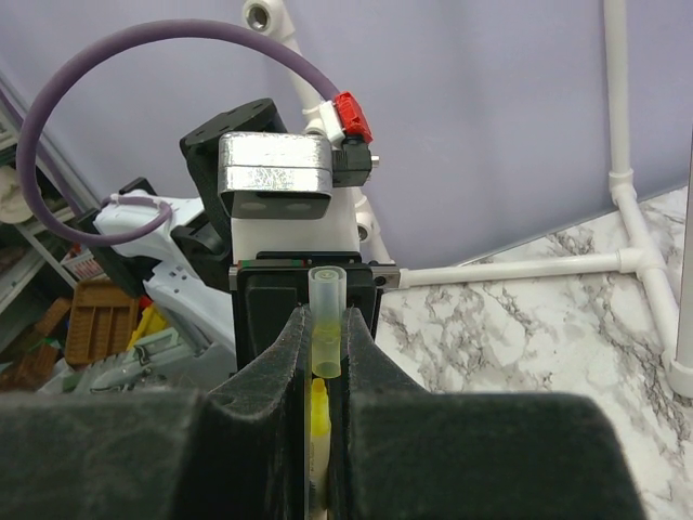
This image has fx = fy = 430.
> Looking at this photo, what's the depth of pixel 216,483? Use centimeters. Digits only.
4.6
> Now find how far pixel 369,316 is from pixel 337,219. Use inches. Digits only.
1.8
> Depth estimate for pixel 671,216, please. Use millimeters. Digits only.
620
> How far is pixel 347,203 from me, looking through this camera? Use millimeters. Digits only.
189
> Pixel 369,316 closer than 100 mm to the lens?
no
